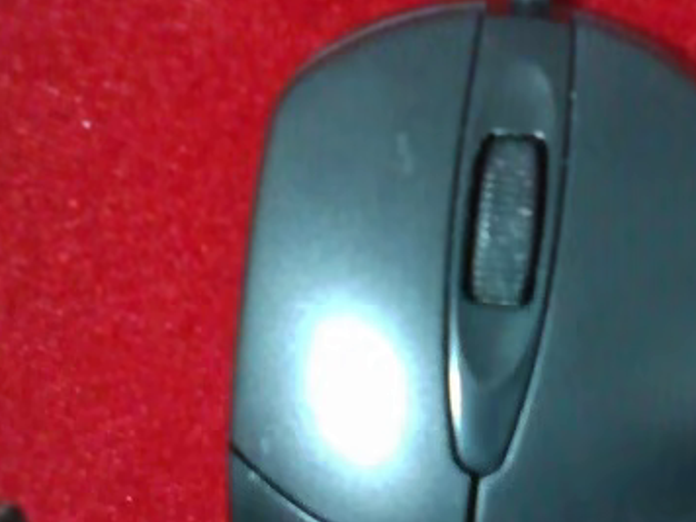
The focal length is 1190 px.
Prompt: is the camera less than 0.3 m away from the spot at pixel x=159, y=120
Answer in JSON.
Response: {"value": true}

Prompt: At what distance from the camera does the spot at pixel x=219, y=311 appear in metres? Answer in JSON.
Response: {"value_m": 0.164}

Prompt: At what distance from the camera does the spot at pixel x=610, y=370 appear in metres? Answer in JSON.
Response: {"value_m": 0.125}

Prompt: So how far is the spot at pixel x=610, y=370 from the spot at pixel x=145, y=212 in metres? Answer in JSON.
Response: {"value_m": 0.068}

Prompt: Work out whether the spot at pixel x=524, y=36 or the spot at pixel x=61, y=47 is the more distant one. Answer in JSON.
Response: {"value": "spot at pixel x=61, y=47"}

Prompt: Tell me the distance between the camera and the spot at pixel x=390, y=112. Measure in metres. Answer in JSON.
Response: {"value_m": 0.134}

Prompt: How far is the spot at pixel x=524, y=36 located from the spot at pixel x=61, y=47 in metres? Answer in JSON.
Response: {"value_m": 0.062}

Prompt: What's the straight distance from the spot at pixel x=219, y=311 over to the spot at pixel x=390, y=112 in metres? Answer in JSON.
Response: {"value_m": 0.044}

